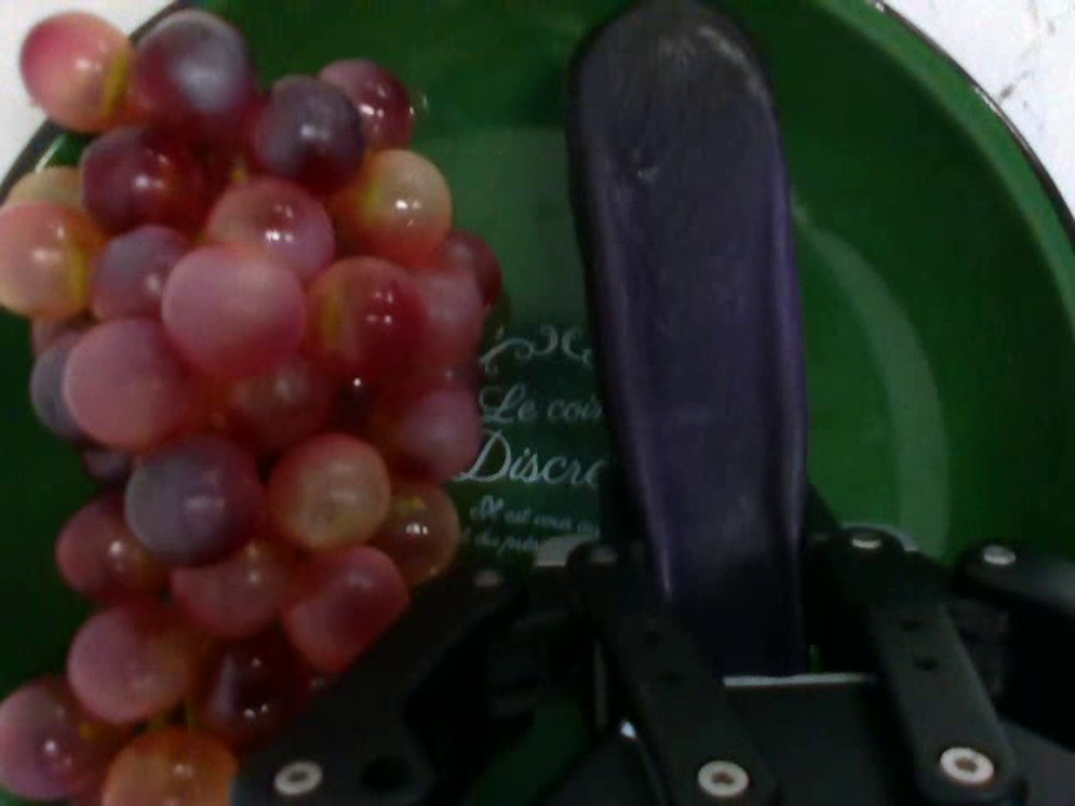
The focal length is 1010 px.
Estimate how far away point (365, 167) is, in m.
0.177
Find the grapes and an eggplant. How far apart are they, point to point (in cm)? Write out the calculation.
Grapes: pixel (252, 418), depth ≈ 16.0 cm
Eggplant: pixel (697, 304), depth ≈ 17.0 cm
Difference in the image plane ≈ 7.4 cm
Depth difference = 17.0 - 16.0 = 1.0 cm
Total distance = √(difference in the image plane² + depth difference²) = √(7.4² + 1.0²) = 7.5 cm
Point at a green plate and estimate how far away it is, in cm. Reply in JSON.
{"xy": [939, 336], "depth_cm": 20.1}
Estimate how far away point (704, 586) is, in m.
0.165
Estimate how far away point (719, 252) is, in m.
0.170
